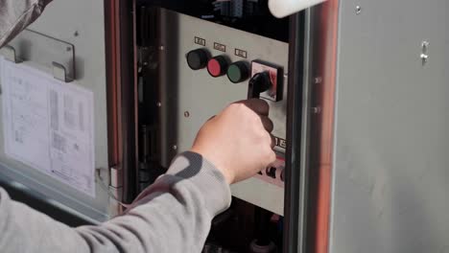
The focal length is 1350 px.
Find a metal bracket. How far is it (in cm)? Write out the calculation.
Position in the image: (116, 183)
Opposite edges: (114, 167), (119, 200)
Apparent size = sqrt((119 - 114)^2 + (200 - 167)^2) = 33 px
Physical size ≈ 5.0 cm
Distance from the camera = focal length * physical size / apparent size = 1350 * 5.0 / 33 = 204.5 cm
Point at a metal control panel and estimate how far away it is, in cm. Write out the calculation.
Position in the image: (219, 84)
Opposite edges: (173, 11), (282, 211)
Apparent size = sqrt((282 - 173)^2 + (211 - 11)^2) = 228 px
Physical size ≈ 31.8 cm
Distance from the camera = focal length * physical size / apparent size = 1350 * 31.8 / 228 = 188.3 cm
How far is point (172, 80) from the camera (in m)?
1.954
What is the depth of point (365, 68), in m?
1.724
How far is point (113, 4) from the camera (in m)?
1.911
